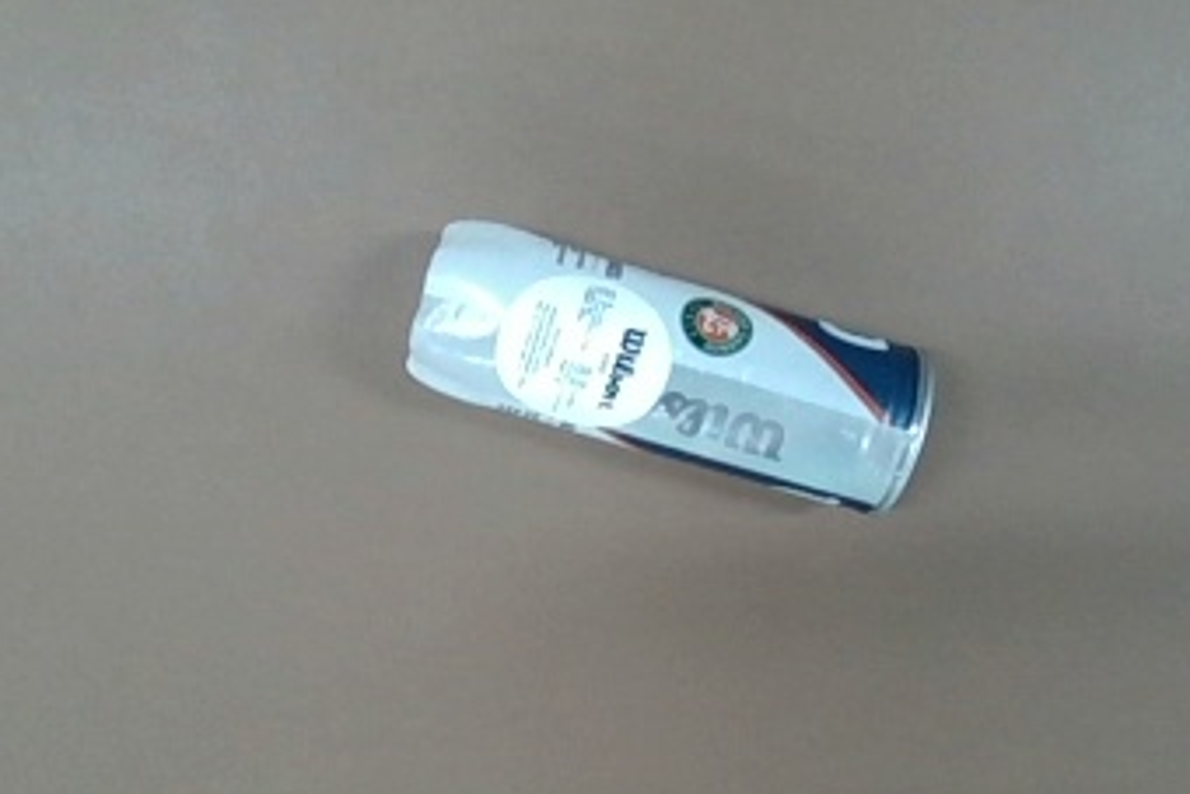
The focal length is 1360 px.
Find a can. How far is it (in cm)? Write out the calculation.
Location: (565, 334)
Opposite edges: (424, 296), (923, 435)
Apparent size = sqrt((923 - 424)^2 + (435 - 296)^2) = 518 px
Actual size: about 21.2 cm
Depth = focal length * actual size / apparent size = 1360 * 21.2 / 518 = 55.7 cm
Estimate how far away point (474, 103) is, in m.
0.602
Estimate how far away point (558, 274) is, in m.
0.550
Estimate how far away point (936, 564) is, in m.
0.637
